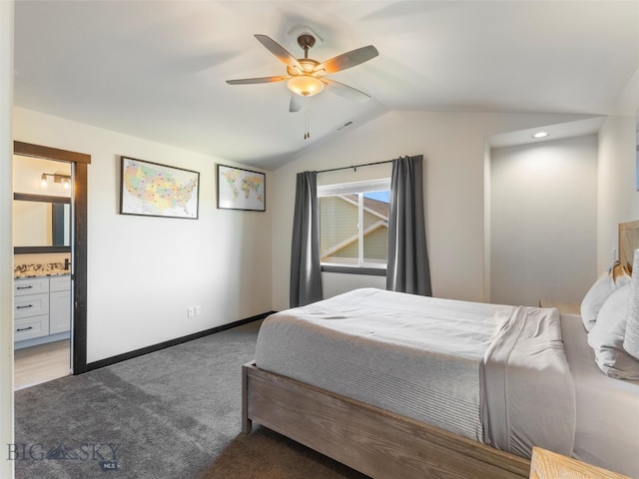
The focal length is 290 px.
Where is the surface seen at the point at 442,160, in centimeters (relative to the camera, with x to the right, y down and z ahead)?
(137, -88, 326)

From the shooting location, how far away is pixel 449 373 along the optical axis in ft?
4.15

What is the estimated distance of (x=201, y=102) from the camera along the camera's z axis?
2641 millimetres

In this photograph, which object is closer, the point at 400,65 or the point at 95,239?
the point at 400,65

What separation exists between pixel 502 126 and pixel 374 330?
101 inches

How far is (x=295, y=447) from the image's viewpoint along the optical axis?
1.76 meters

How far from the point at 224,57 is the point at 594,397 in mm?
2797

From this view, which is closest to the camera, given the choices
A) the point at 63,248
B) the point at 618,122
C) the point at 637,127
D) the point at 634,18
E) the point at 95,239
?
the point at 634,18

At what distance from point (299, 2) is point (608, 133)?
2717 millimetres

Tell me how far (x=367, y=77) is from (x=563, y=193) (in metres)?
2.32

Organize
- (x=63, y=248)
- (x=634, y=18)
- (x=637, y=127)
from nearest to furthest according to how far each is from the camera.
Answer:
(x=634, y=18) → (x=637, y=127) → (x=63, y=248)

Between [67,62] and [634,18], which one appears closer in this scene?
[634,18]

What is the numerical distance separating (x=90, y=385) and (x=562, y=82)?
4346 mm

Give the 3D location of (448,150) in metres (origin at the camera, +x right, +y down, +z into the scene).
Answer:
(1.42, -0.98, 3.22)

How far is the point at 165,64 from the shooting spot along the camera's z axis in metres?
2.13

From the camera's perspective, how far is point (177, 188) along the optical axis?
3.37 m

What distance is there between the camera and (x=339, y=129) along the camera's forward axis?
12.3ft

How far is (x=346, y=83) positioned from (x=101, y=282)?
2996mm

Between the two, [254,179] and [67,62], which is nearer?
[67,62]

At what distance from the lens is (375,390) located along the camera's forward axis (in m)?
1.42

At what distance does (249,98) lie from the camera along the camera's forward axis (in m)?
2.71

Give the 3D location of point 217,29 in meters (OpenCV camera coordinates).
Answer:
(-0.67, -1.38, 1.92)

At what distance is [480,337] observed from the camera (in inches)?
61.4
